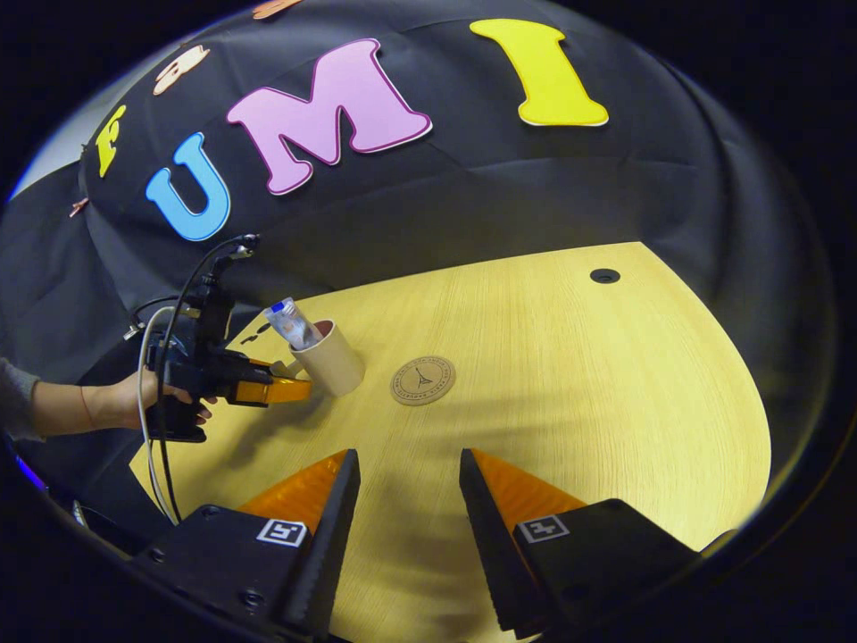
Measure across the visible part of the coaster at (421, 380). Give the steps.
Actual size: about 8.6 cm
Edge pixels: (391, 391), (455, 370)
Size in the image = sqrt((455 - 391)^2 + (391 - 370)^2) = 67 px
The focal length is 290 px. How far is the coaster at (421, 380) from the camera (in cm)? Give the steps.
Distance = focal length * actual size / size in the image = 290 * 8.6 / 67 = 37.2 cm
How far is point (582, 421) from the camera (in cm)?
22.1
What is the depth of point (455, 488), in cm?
21.8
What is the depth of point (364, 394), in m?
0.378
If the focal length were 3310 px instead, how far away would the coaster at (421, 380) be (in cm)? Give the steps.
Distance = focal length * actual size / size in the image = 3310 * 8.6 / 67 = 424.9 cm
